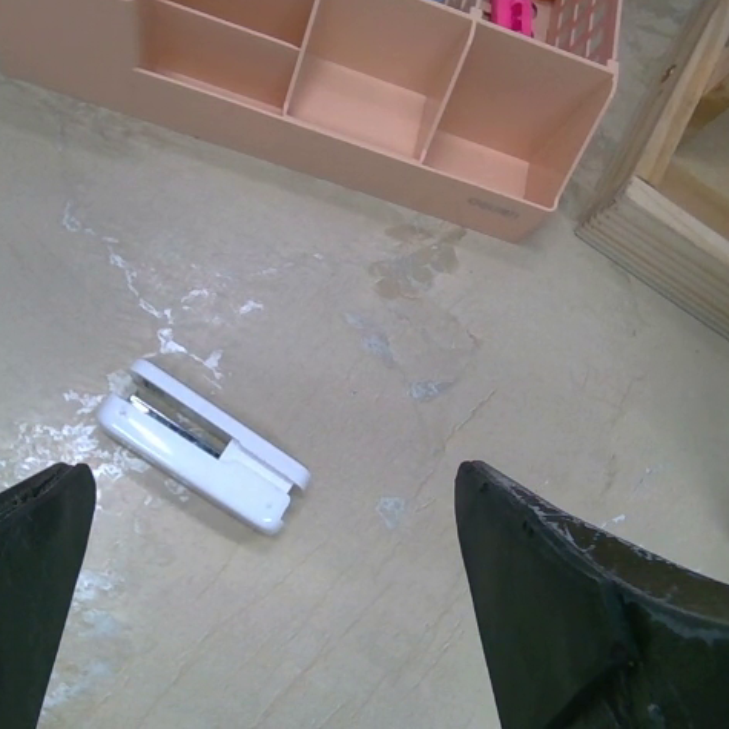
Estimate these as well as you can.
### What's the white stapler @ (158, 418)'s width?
3.7 cm.

